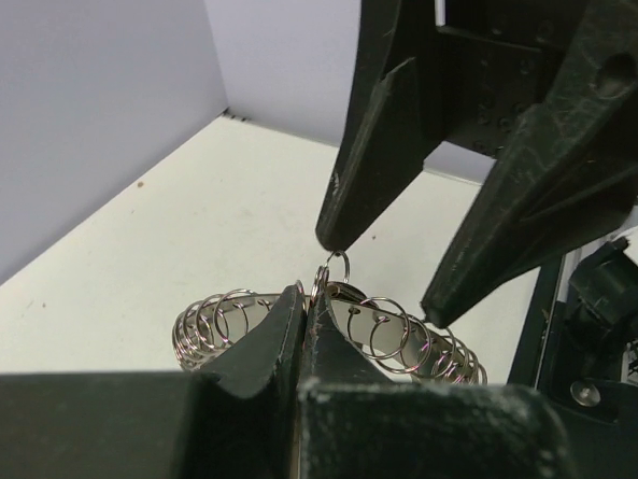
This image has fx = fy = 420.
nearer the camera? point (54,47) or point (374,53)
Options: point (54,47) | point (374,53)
point (374,53)
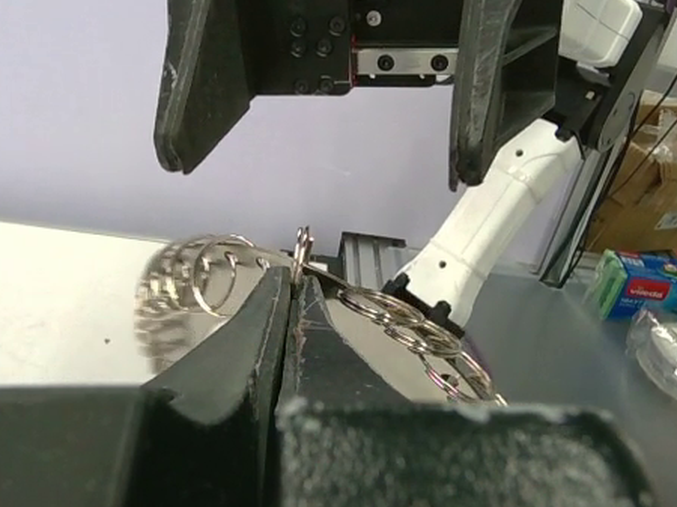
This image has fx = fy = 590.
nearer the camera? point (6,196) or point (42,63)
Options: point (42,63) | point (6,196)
point (42,63)
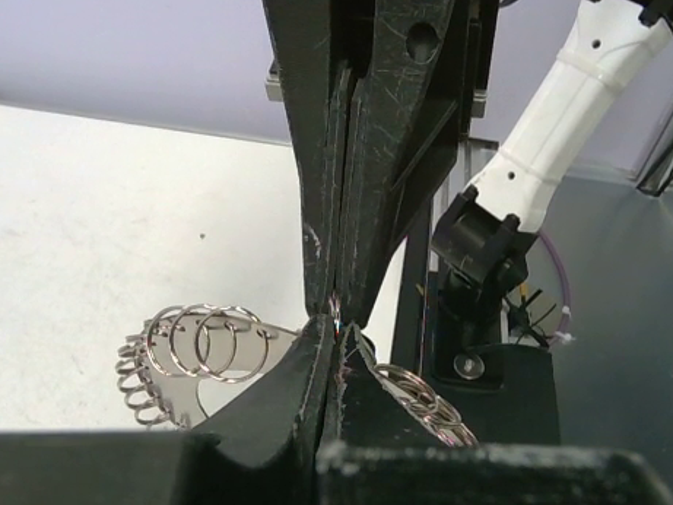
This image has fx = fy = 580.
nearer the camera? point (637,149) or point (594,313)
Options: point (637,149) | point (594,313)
point (594,313)
